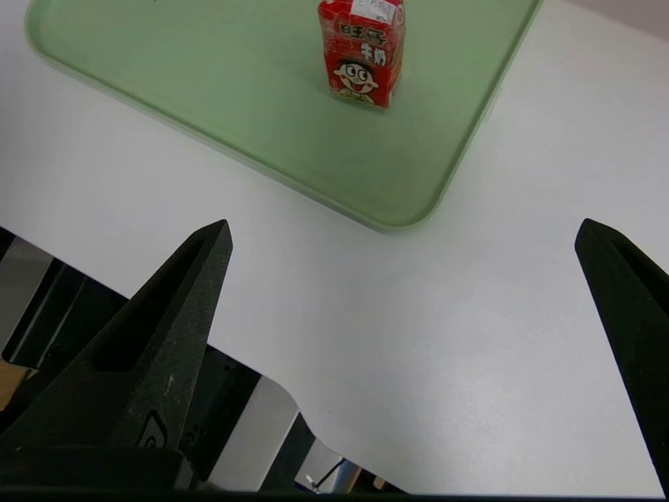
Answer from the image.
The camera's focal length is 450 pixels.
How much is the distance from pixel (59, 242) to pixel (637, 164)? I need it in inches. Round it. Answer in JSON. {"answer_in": 18}
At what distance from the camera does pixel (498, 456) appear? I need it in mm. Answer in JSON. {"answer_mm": 324}
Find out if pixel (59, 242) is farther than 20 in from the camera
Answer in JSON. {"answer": false}
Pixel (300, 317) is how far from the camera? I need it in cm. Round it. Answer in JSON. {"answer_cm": 35}
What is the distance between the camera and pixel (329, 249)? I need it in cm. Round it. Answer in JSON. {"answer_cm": 35}
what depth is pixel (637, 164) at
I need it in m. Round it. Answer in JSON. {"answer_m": 0.32}
